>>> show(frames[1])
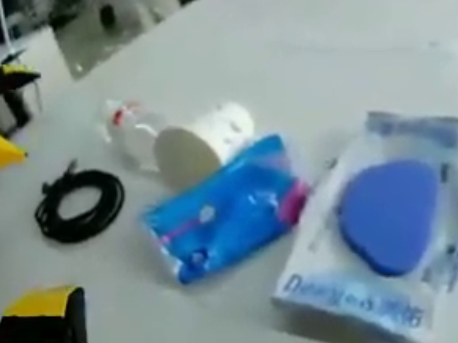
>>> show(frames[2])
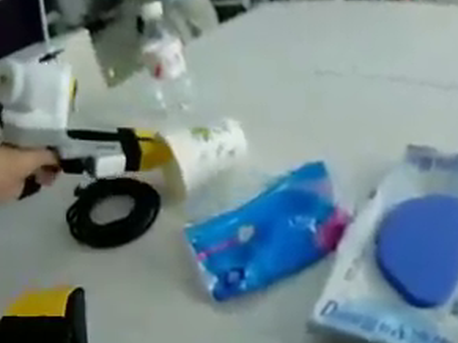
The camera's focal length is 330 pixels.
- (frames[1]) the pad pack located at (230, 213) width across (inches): 2.6
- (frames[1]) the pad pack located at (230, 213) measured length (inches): 4.7
